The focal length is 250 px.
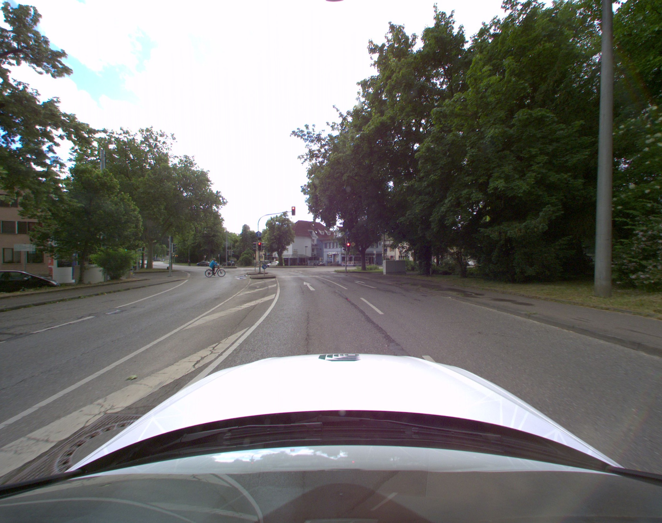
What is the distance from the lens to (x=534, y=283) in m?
11.1

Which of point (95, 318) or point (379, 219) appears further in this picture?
point (379, 219)

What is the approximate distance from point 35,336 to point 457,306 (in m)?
10.6

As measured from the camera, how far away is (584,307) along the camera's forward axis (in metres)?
6.55

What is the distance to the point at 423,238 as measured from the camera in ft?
57.9

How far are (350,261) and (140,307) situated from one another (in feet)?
196

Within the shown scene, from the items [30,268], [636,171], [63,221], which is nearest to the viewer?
[636,171]

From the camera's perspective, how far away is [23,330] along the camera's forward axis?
5.88m

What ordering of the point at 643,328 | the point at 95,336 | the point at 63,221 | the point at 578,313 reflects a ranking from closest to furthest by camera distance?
the point at 643,328 < the point at 95,336 < the point at 578,313 < the point at 63,221

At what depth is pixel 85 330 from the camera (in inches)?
231

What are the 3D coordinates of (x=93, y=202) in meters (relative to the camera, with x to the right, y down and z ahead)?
(-15.00, -3.54, 15.32)

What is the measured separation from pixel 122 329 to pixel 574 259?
17.8 m

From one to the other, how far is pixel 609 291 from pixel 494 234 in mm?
3619

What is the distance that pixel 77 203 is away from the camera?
1369 cm

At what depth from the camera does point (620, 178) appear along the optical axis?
31.7 ft

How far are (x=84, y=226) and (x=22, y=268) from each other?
24.1 meters

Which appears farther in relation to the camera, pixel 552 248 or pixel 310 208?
pixel 310 208

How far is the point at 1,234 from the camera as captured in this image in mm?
26394

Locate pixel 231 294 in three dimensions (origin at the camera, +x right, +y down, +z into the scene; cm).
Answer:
(-480, 158, 1139)

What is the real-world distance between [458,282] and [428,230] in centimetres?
325

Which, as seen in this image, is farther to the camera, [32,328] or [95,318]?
[95,318]

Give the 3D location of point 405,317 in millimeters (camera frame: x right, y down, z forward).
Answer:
(1824, 1463, 6427)

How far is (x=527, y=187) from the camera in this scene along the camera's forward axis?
819 centimetres
